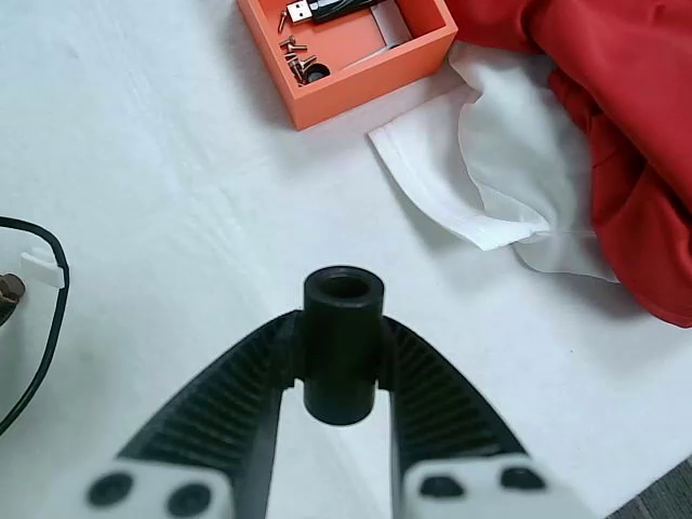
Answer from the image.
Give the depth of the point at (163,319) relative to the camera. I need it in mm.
Its depth is about 291 millimeters.
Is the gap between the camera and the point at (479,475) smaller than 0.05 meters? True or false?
false
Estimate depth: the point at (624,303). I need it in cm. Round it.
The depth is 31 centimeters.
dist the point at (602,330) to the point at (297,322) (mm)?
Estimated: 245 millimeters.
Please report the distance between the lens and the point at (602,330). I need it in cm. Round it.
It's about 31 centimeters away.
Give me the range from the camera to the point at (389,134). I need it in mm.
Depth: 308 millimeters.
